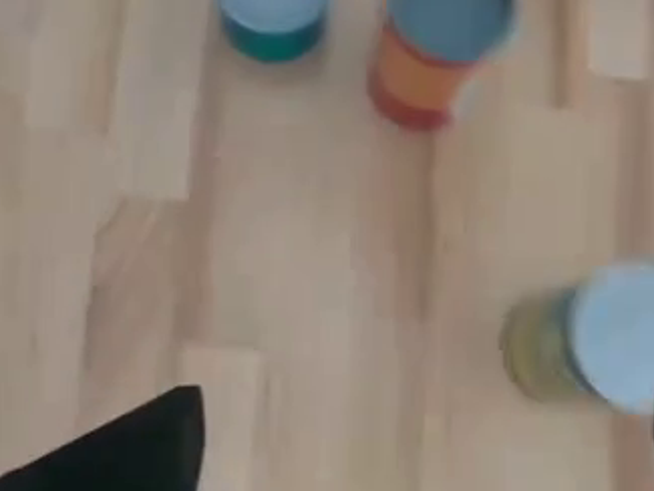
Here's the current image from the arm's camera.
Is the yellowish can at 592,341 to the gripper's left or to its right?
Should be right.
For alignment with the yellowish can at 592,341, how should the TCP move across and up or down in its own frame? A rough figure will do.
Go 8 centimetres right and 6 centimetres down.
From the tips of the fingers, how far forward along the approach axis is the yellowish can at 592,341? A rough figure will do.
Looks like 16 centimetres.
